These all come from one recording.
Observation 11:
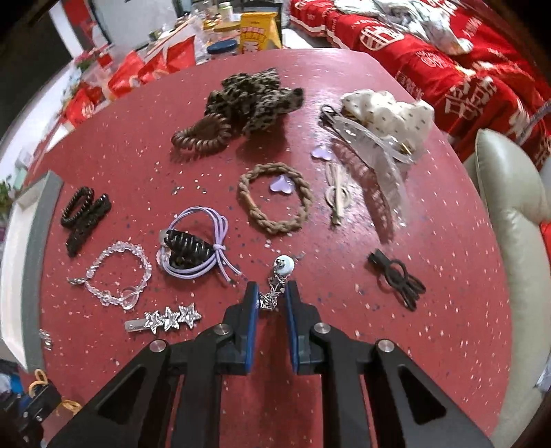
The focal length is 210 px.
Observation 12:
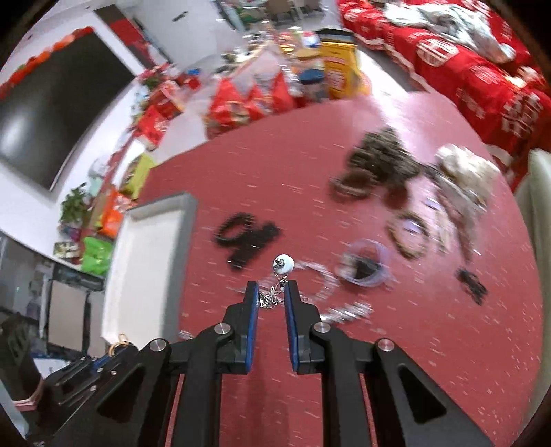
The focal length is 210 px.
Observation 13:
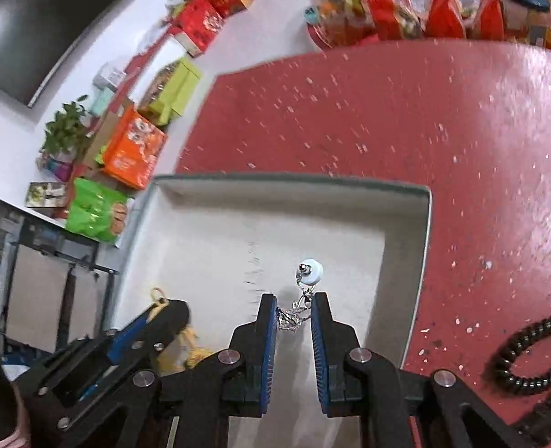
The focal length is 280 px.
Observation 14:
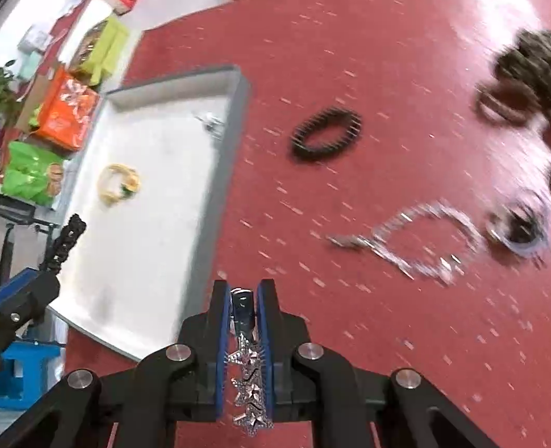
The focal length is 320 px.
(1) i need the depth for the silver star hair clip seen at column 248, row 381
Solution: 11.5 cm
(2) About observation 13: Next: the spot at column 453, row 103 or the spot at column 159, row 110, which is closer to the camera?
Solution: The spot at column 453, row 103
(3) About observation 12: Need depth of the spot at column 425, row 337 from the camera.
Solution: 16.2 cm
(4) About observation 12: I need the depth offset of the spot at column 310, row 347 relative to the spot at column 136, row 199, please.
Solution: -139.8 cm
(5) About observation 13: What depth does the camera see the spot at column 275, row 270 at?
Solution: 17.6 cm
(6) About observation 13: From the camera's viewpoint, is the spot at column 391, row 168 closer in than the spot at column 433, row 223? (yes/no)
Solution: No
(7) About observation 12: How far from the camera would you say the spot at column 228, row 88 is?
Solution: 55.7 cm
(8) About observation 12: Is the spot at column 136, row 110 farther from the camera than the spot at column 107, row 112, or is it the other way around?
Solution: The spot at column 136, row 110
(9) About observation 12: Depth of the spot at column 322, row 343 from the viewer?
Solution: 7.1 cm
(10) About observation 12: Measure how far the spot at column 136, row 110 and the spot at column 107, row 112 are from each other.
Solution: 40.1 cm
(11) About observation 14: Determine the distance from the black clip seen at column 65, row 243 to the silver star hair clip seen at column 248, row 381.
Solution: 14.3 cm
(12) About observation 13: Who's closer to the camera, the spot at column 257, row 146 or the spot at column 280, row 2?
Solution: The spot at column 257, row 146
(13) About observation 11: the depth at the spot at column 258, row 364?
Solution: 11.7 cm
